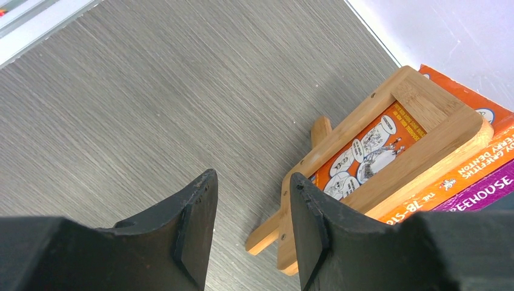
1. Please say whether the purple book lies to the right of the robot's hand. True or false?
true
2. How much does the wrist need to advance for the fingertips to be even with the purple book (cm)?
~0.8 cm
